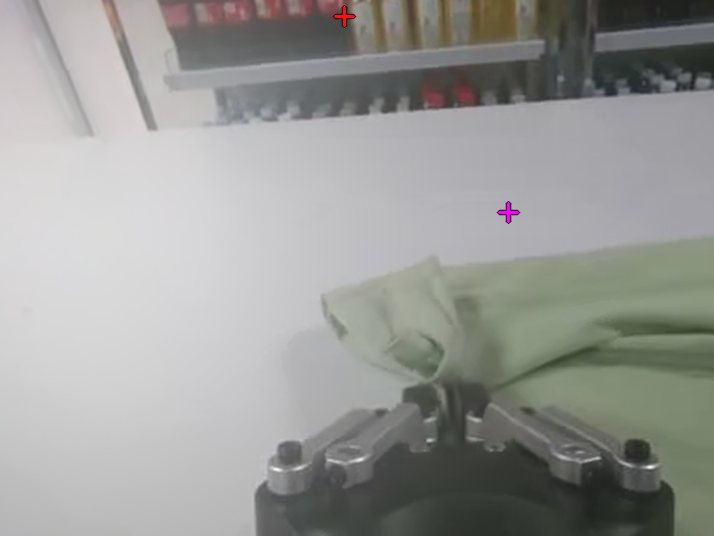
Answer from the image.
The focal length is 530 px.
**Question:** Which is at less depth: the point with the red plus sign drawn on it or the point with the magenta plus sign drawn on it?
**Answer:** The point with the magenta plus sign drawn on it

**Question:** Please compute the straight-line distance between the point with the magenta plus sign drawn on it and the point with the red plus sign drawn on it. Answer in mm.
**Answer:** About 986mm

